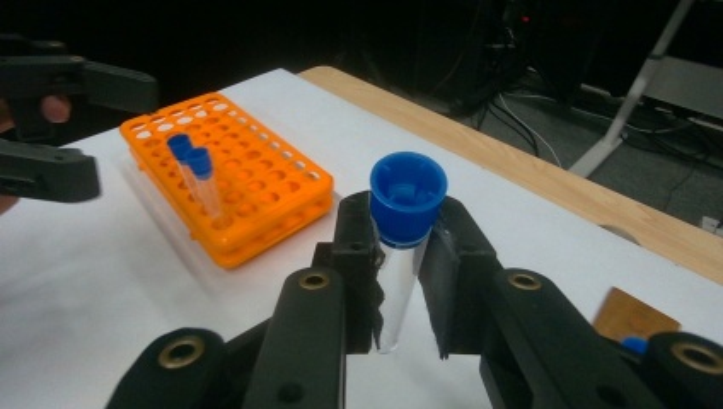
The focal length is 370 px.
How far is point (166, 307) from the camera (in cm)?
29.9
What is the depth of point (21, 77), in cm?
19.9
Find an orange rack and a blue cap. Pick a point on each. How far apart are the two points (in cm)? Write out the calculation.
Orange rack: at (275, 186), depth: about 33.8 cm
Blue cap: at (408, 174), depth: about 7.7 cm
Gap in the image plane: about 8.8 cm
Depth gap = 33.8 - 7.7 = 26.1 cm
Distance = sqrt(gap in the image plane^2 + depth gap^2) = sqrt(8.8^2 + 26.1^2) = 27.5 cm
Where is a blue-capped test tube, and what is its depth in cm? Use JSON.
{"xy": [196, 157], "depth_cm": 25.2}
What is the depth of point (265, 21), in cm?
125.7
